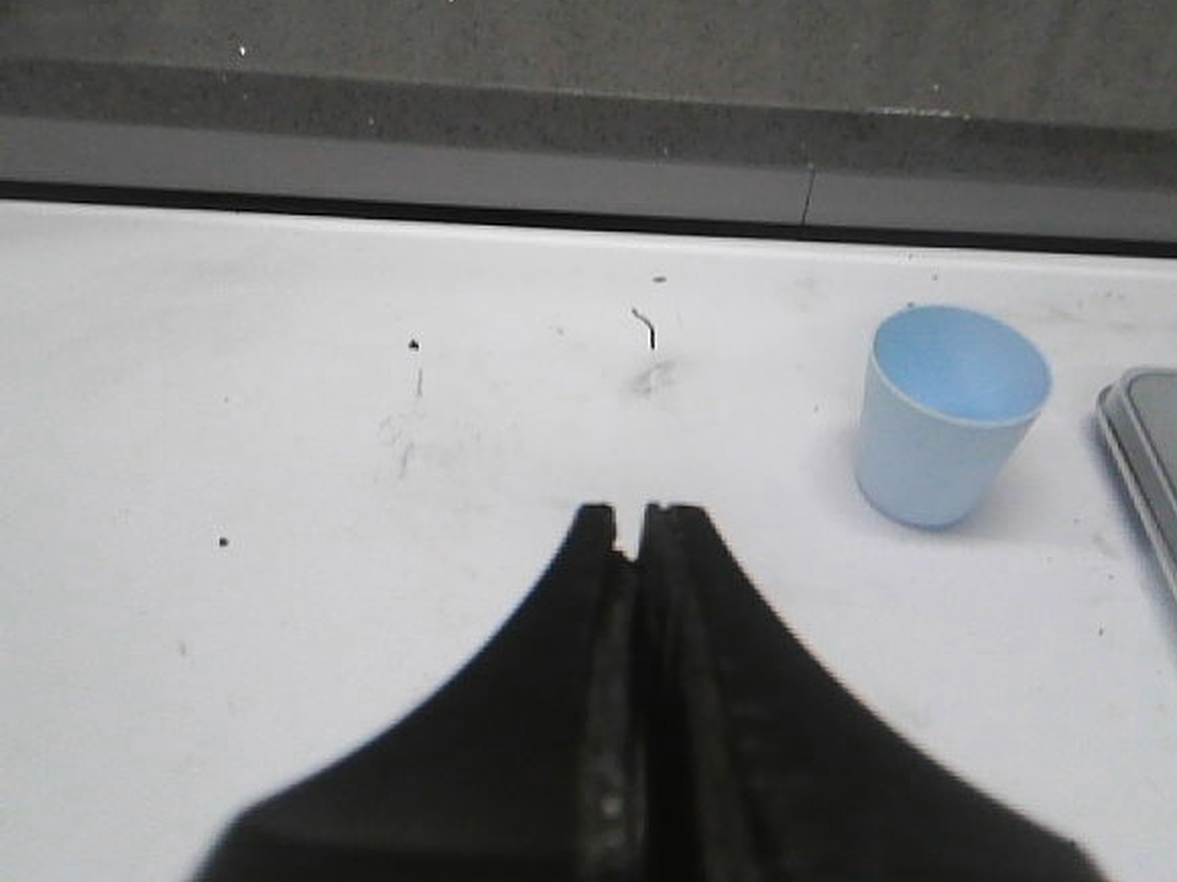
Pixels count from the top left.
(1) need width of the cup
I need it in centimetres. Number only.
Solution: 6.7
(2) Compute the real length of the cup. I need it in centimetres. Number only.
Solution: 10.0
